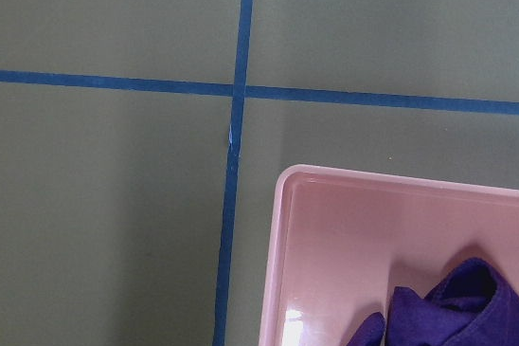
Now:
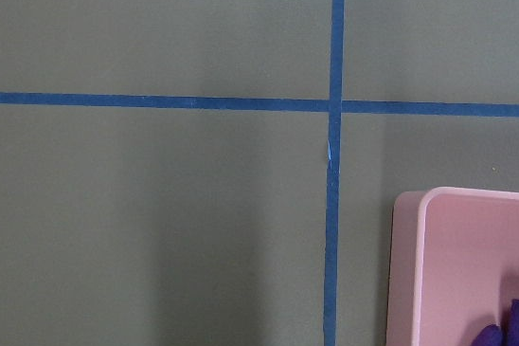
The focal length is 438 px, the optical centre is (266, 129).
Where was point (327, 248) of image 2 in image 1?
[223, 231]
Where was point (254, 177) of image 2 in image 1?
[155, 158]
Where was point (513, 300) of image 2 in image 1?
[395, 288]
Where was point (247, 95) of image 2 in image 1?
[154, 76]
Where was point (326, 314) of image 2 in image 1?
[218, 296]
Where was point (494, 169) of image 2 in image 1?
[391, 158]
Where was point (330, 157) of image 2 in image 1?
[231, 141]
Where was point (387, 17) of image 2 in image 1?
[294, 6]
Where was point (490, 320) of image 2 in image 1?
[376, 308]
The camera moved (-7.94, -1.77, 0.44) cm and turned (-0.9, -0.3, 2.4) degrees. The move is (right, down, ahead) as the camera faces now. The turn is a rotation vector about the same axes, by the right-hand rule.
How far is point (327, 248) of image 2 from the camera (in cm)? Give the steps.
Same point in image 1: (223, 231)
Lens distortion: small
With the camera's turn undone = (223, 231) rotated by (0.9, 0.3, -2.4) degrees = (230, 225)
Parallax in x = 230 - 327 = -97 px
Pixels from centre = 230 - 266 = -36 px
Depth = (focal length * move right - pixels from centre * move ahead) / parallax = (438 * (-7.94) - (-36) * 0.44) / (-97) = (-3477.72 - (-15.84)) / (-97) = -3461.88 / (-97) = 35.7 cm
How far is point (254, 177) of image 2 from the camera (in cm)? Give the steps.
Same point in image 1: (155, 158)
Lens distortion: small
With the camera's turn undone = (155, 158) rotated by (0.9, 0.3, -2.4) degrees = (159, 156)
Parallax in x = 159 - 254 = -95 px
Pixels from centre = 159 - 266 = -107 px
Depth = (focal length * move right - pixels from centre * move ahead) / parallax = (438 * (-7.94) - (-107) * 0.44) / (-95) = (-3477.72 - (-47.08)) / (-95) = -3430.64 / (-95) = 36.1 cm
